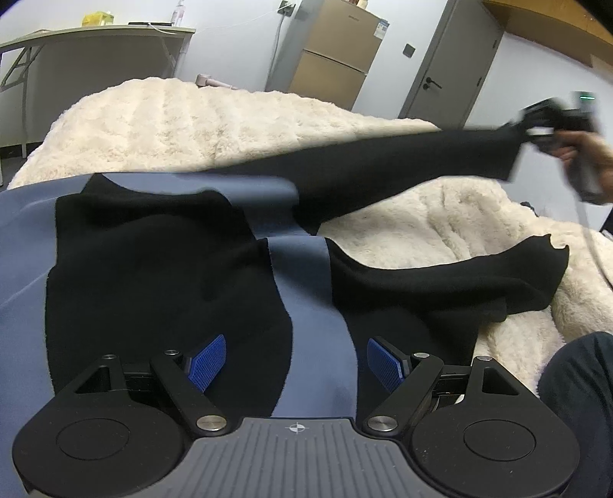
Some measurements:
At which pixel can you see the cream fleece-covered bed, and how far away, in millimetres?
x=215, y=123, 413 mm
